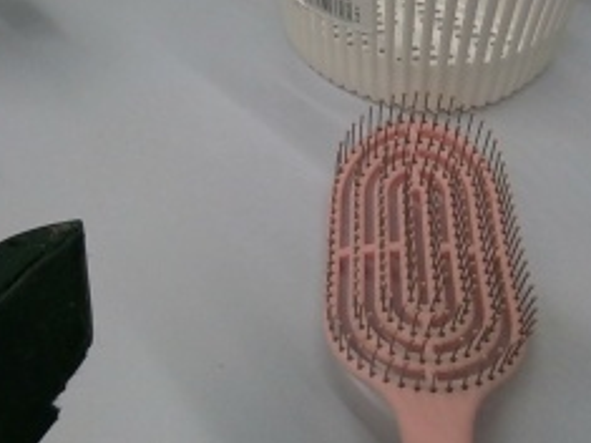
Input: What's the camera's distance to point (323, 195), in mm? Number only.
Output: 240
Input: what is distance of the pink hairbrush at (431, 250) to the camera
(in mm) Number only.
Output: 203
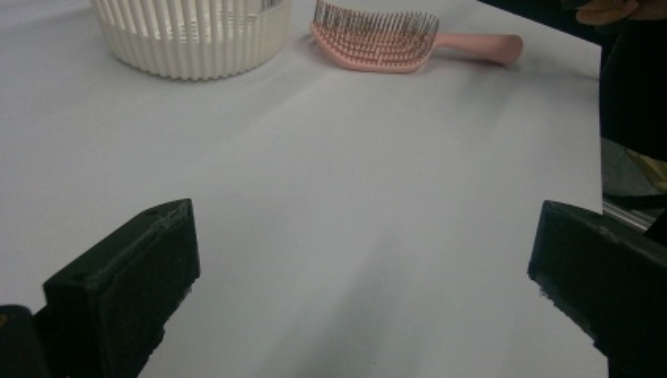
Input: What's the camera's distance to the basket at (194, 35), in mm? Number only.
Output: 221
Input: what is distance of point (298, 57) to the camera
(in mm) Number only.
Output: 303
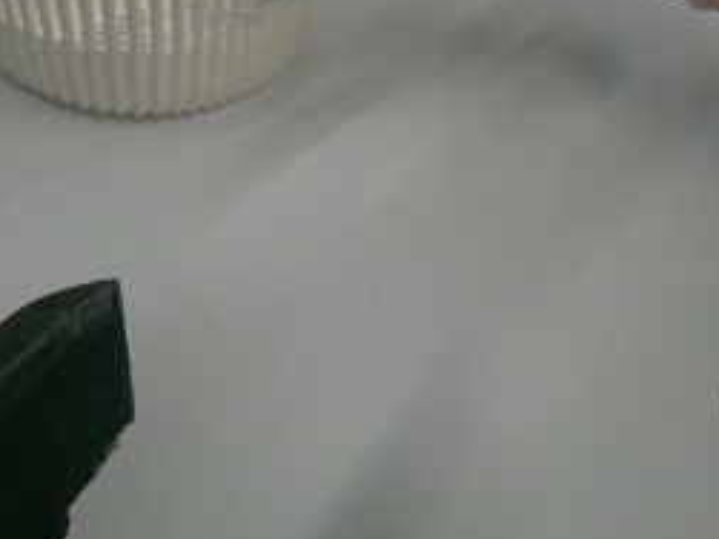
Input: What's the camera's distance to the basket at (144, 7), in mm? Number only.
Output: 222
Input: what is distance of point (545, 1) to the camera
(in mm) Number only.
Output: 439
